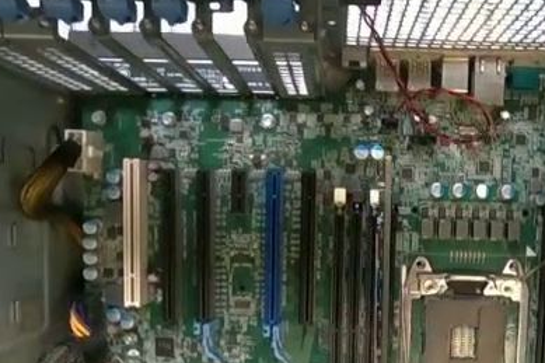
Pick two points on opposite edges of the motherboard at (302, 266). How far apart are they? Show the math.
Actual span ~ 27.8 cm
Endpoints: (85, 282), (544, 250)
Span in pixels = sqrt((544 - 85)**2 + (282 - 250)**2) = 460 px
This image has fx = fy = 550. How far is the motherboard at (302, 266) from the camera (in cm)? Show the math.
Depth = focal length * actual span / span in pixels = 550 * 27.8 / 460 = 33.2 cm
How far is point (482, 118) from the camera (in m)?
0.325
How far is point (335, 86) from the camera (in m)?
0.322
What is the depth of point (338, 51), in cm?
29.4
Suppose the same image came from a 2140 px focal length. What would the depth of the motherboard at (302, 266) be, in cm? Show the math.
Depth = focal length * actual span / span in pixels = 2140 * 27.8 / 460 = 129.3 cm
